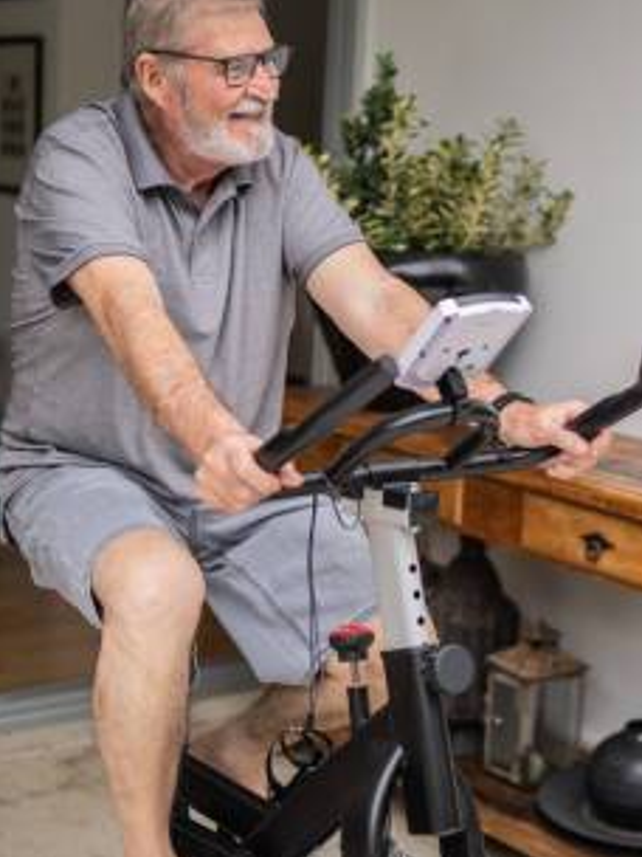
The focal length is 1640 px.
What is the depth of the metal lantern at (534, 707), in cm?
314.1
